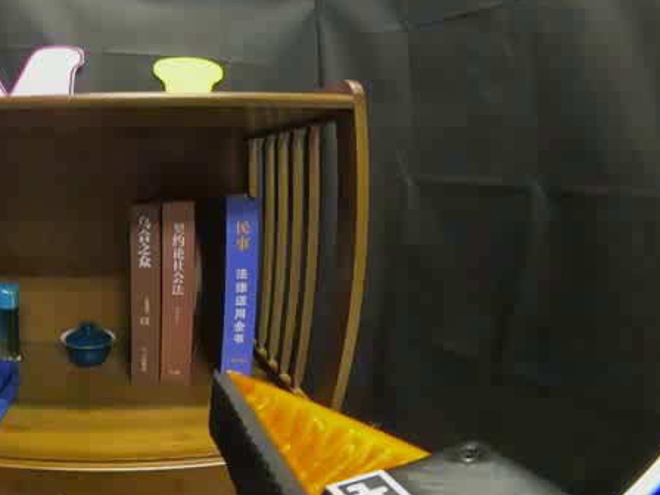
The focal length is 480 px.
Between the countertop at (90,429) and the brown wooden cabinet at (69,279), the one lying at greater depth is the brown wooden cabinet.
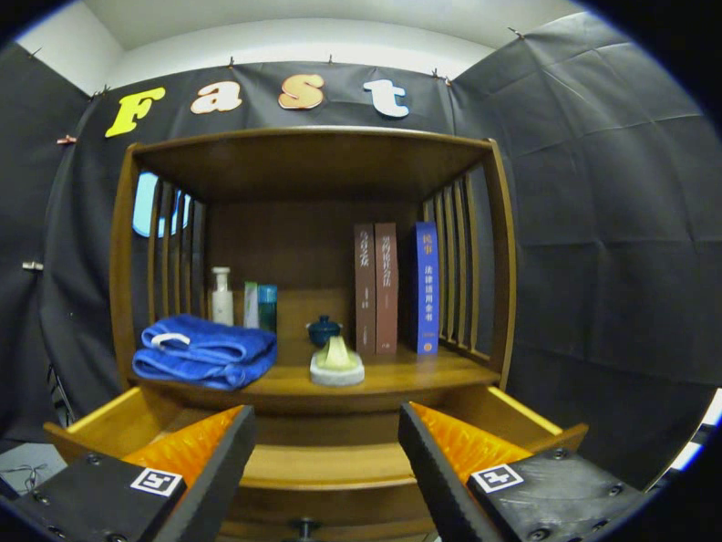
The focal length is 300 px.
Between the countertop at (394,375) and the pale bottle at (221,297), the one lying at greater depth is the pale bottle.
